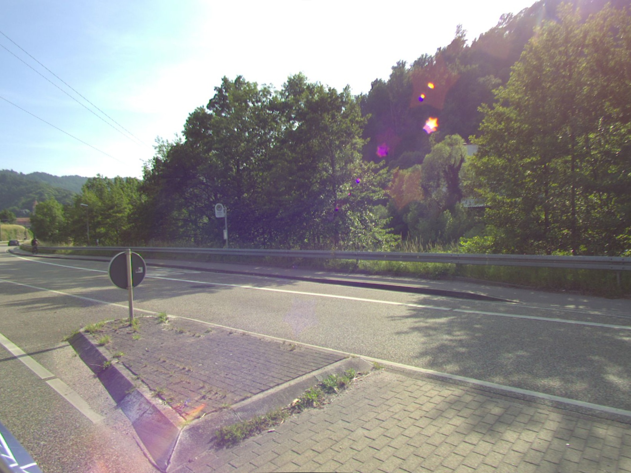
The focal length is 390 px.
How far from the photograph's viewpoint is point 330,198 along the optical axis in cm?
1925

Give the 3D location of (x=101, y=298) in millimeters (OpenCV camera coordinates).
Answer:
(-5693, 1597, 10379)

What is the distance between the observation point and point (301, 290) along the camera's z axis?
1171cm

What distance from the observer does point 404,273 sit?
13.3m

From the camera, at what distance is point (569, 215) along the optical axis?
12.6m

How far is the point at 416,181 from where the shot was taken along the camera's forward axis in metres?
54.1

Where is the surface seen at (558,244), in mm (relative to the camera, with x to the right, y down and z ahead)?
(7780, 249, 12749)

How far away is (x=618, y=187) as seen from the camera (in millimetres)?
10765

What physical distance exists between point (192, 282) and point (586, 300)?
11.9 metres

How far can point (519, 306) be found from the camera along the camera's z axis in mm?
8609

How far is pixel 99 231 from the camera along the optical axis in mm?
52951

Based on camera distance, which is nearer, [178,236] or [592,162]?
[592,162]

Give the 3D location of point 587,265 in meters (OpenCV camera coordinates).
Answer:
(6.69, 0.69, 9.80)

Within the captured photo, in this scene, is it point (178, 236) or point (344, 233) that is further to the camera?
point (178, 236)

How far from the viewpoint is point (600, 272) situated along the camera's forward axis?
32.1 feet

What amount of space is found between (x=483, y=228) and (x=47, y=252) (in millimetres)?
45499

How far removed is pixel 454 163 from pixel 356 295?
43.0 meters

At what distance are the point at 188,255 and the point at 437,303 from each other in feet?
61.0

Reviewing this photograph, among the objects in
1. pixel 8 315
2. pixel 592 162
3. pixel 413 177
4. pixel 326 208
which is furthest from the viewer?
pixel 413 177

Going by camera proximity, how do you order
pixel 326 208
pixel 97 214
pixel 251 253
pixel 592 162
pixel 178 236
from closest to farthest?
pixel 592 162
pixel 326 208
pixel 251 253
pixel 178 236
pixel 97 214

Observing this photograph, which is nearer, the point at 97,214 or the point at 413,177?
the point at 97,214

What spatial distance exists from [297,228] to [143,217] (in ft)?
72.3

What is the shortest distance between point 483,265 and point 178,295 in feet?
28.8
